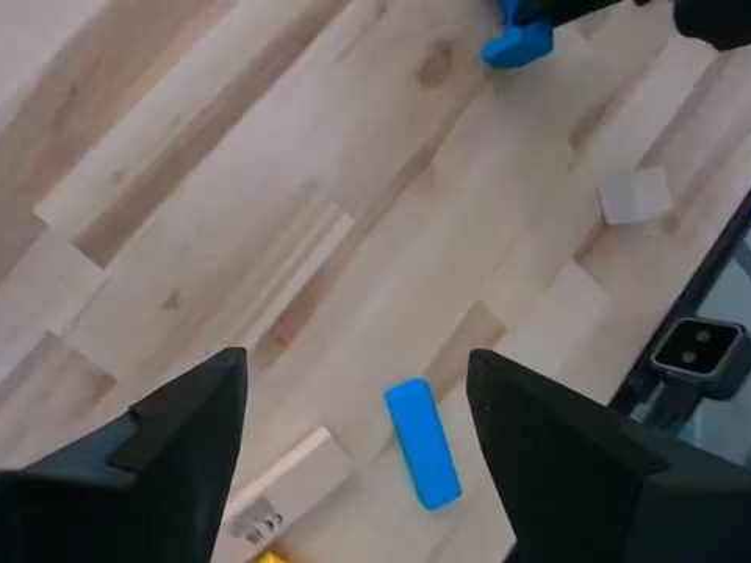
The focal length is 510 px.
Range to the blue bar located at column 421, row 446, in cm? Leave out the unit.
30.5
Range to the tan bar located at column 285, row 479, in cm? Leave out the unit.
28.6
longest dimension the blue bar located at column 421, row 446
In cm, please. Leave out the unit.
8.2
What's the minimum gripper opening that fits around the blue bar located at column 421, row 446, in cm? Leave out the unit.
2.8
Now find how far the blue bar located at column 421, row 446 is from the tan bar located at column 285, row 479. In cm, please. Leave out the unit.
8.4
